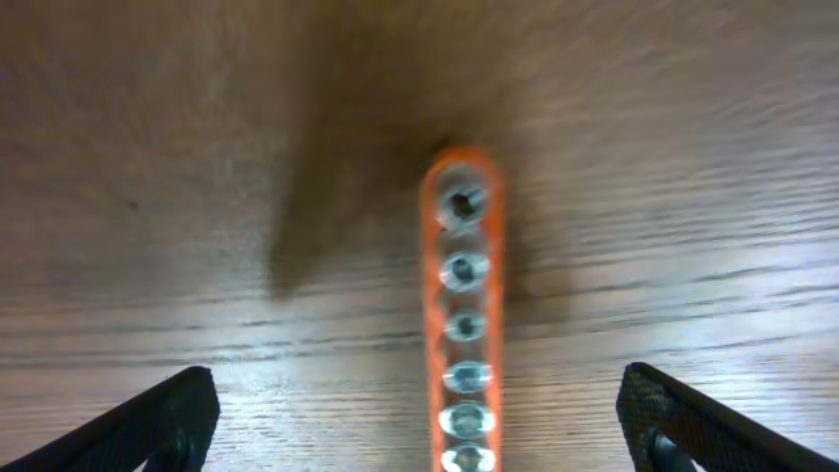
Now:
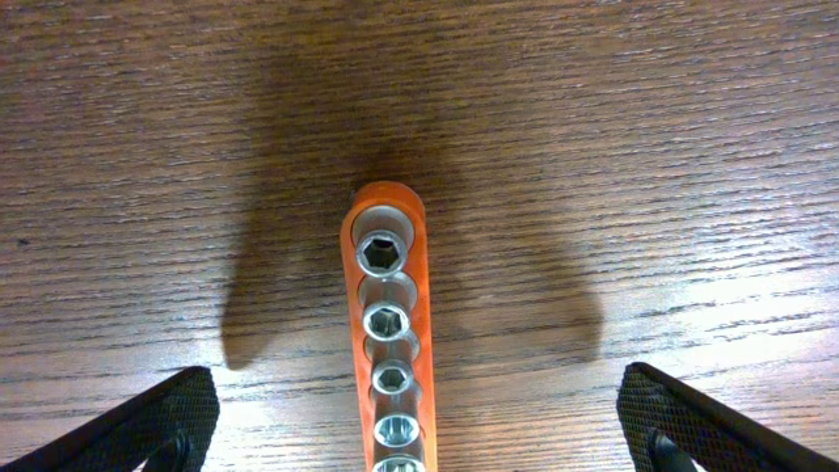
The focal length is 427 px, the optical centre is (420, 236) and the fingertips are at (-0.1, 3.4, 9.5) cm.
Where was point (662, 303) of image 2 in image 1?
[722, 267]
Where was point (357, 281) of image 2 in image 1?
[433, 236]
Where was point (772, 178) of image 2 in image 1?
out of view
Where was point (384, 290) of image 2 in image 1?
[460, 244]
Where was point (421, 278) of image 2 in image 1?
[495, 234]
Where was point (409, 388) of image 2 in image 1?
[479, 339]
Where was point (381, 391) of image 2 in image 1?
[453, 339]
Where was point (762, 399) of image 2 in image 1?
[821, 368]
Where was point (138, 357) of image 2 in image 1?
[226, 311]
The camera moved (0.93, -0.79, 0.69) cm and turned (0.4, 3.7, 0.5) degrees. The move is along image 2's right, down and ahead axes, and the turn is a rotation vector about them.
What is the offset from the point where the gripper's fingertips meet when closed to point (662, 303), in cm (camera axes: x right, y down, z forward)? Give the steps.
Same point in image 1: (722, 267)
Lens distortion: small
With the camera's turn undone = (722, 267) rotated by (-0.4, -3.7, -0.5) degrees = (683, 266)
Parallax in y = 266 - 303 = -37 px
Pixels from centre = 266 - 236 = 30 px
Depth = (focal length * move down - pixels from centre * move ahead) / parallax = (427 * (-0.79) - 30 * 0.69) / (-37) = (-337.33 - 20.7) / (-37) = -358.03 / (-37) = 9.7 cm
Right of the camera = (x - centre x) * depth / focal length = (662 - 420) * 9.7 / 427 = 5.5 cm
Down from the camera = (y - centre y) * depth / focal length = (303 - 236) * 9.7 / 427 = 1.5 cm
Offset = (right, down, depth) - fingertips = (5.5, 1.5, 9.7) - (-0.1, 3.4, 9.5) = (5.6, -1.9, 0.2) cm
Between the fingers? no
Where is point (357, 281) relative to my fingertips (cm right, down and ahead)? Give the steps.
Same point in image 1: (433, 236)
Lens distortion: small
With the camera's turn undone = (433, 236) rotated by (-0.4, -3.7, -0.5) degrees = (405, 239)
Parallax in x = 405 - 357 = 48 px
Pixels from centre = 405 - 420 = -15 px
Depth = (focal length * move right - pixels from centre * move ahead) / parallax = (427 * 0.93 - (-15) * 0.69) / 48 = (397.11 - (-10.35)) / 48 = 407.46 / 48 = 8.5 cm
Right of the camera = (x - centre x) * depth / focal length = (357 - 420) * 8.5 / 427 = -1.3 cm
Down from the camera = (y - centre y) * depth / focal length = (281 - 236) * 8.5 / 427 = 0.9 cm
Offset = (right, down, depth) - fingertips = (-1.3, 0.9, 8.5) - (-0.1, 3.4, 9.5) = (-1.2, -2.5, -1.0) cm
Between the fingers? no
